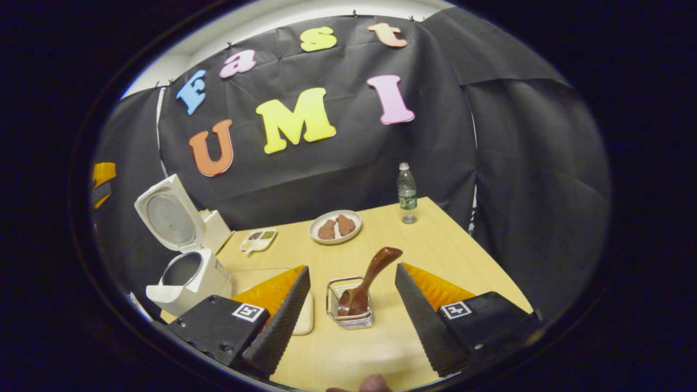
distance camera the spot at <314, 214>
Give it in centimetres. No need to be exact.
86 centimetres

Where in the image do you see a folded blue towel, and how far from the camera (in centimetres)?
I don't see any folded blue towel in this image.

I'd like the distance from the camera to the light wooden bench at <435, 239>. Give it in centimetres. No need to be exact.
47 centimetres

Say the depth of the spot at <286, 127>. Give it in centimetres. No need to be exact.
73 centimetres

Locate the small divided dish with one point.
<259, 239>

